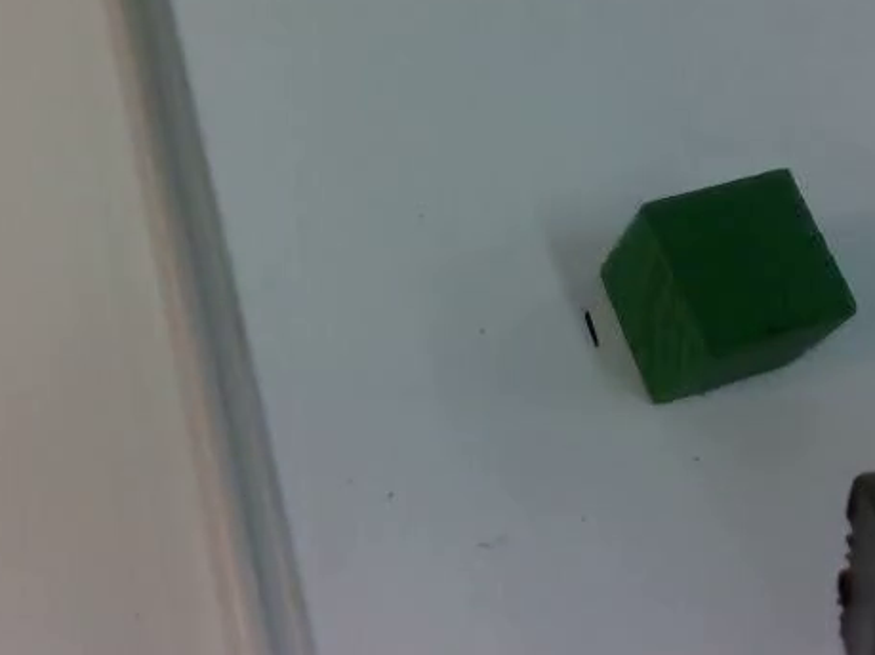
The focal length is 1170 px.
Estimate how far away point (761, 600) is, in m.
0.345
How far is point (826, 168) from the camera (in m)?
0.423
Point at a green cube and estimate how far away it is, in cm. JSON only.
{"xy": [723, 282], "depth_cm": 32.9}
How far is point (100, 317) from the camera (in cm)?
35.1
